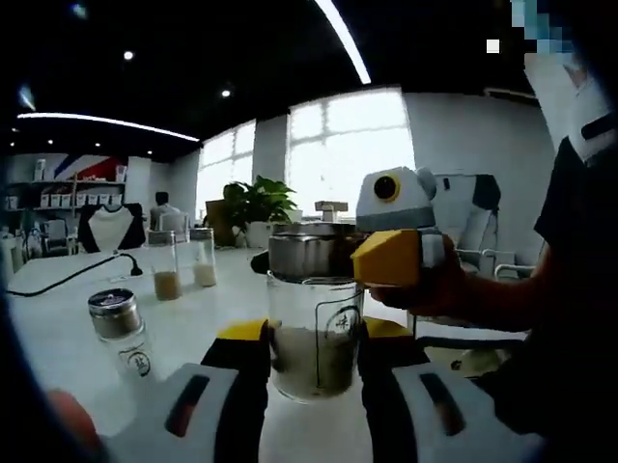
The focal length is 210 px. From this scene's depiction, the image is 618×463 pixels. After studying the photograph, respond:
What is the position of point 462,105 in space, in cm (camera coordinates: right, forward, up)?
(179.6, 164.3, 154.2)

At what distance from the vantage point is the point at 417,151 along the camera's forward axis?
199.1 centimetres

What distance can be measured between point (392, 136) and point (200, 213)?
3.754m

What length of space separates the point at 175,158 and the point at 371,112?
15.608 feet

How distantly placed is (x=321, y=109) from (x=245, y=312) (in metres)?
2.927

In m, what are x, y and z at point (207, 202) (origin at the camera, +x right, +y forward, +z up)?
(-0.612, 1.021, 0.163)

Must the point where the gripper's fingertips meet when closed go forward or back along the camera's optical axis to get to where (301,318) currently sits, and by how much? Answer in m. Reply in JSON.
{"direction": "back", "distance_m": 0.045}

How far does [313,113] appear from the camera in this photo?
8.486 ft

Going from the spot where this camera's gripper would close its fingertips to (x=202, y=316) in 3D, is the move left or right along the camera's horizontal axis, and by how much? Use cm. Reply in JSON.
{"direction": "left", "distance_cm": 16.1}

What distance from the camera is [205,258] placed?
365 millimetres

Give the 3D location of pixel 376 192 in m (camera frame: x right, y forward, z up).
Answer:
(0.057, 0.184, 0.037)

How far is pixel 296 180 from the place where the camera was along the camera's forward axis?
2736 millimetres

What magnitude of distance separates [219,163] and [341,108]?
2458 mm

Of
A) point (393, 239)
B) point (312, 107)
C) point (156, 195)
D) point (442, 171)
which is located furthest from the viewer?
point (312, 107)

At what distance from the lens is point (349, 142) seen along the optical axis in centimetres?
239.3

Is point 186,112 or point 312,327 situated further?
point 186,112

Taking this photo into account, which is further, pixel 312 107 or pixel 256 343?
pixel 312 107

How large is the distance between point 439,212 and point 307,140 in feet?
6.405

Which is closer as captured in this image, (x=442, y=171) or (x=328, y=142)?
(x=442, y=171)

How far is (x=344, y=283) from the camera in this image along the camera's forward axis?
0.259 feet

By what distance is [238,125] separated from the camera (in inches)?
123.63

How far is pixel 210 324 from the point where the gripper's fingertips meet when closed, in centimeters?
18.6

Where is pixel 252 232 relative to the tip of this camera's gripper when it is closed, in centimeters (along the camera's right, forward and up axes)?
(-29.6, 80.2, 4.1)

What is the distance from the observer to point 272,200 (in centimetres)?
96.1

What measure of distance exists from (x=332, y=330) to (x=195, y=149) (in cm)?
490.7

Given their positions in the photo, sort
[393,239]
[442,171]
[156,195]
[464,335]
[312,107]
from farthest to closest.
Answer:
[312,107], [156,195], [442,171], [464,335], [393,239]

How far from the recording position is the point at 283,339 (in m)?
0.084
